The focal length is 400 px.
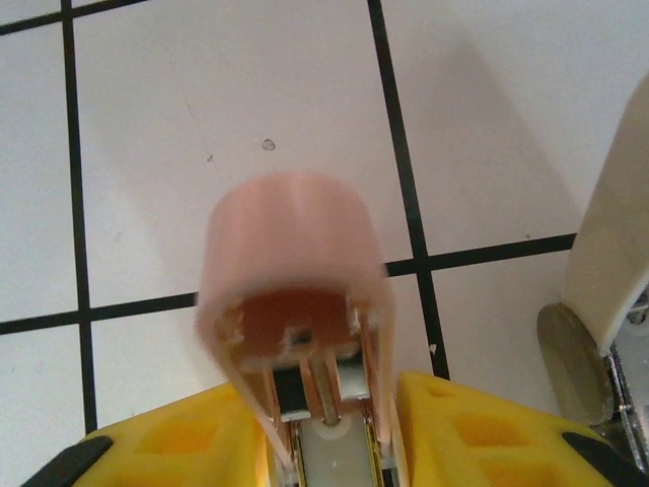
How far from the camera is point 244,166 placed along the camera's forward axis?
11.8 centimetres

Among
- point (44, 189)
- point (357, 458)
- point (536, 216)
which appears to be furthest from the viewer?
point (44, 189)

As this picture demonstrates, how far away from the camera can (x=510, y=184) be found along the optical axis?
0.352 ft

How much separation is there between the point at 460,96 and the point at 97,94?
0.112m

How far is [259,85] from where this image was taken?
120mm

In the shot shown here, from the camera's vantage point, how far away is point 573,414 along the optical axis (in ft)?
0.303

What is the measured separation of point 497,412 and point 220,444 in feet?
0.155

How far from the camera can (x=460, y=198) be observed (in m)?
0.108

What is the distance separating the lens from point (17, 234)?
125mm

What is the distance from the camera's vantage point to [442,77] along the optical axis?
113 millimetres

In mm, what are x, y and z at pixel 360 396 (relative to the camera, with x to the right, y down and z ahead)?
(7, 27, 74)

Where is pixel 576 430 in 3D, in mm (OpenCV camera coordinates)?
(40, 29, 63)

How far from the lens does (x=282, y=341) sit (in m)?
0.062

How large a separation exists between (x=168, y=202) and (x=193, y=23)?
0.058 m

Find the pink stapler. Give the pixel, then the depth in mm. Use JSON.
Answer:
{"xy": [293, 274], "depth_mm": 53}

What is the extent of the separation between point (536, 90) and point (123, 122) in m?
0.123

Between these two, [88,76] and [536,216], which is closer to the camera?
[536,216]
